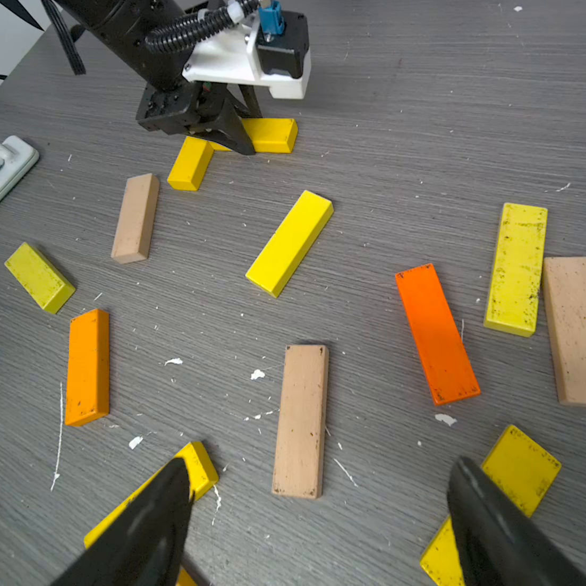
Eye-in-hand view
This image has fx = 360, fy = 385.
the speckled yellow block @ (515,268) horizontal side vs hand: Right.
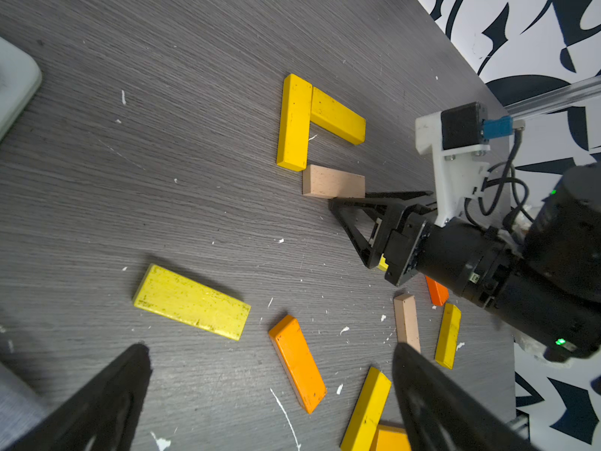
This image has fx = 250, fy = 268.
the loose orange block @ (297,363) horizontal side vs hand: Right.
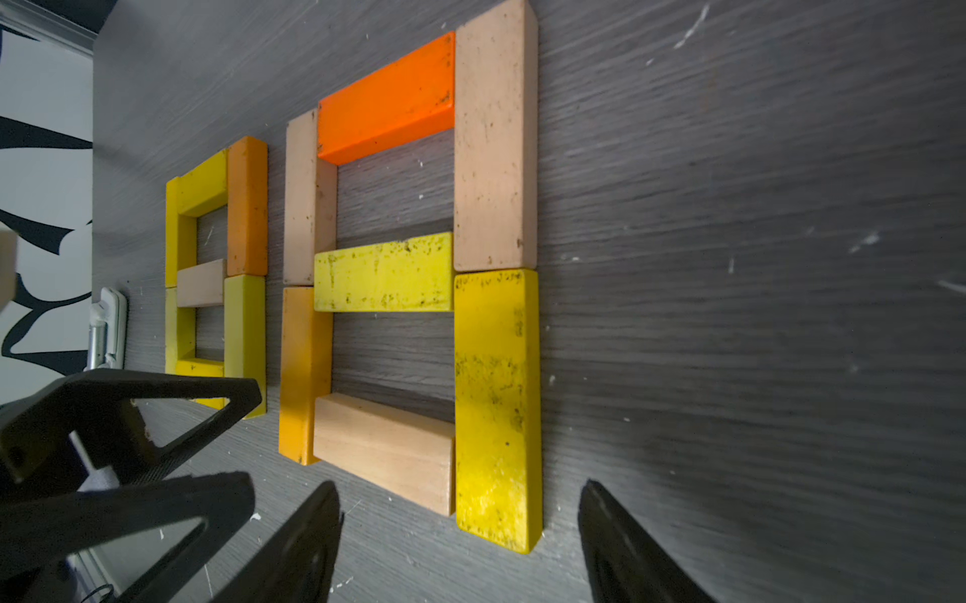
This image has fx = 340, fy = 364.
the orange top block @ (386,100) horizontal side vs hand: Left.
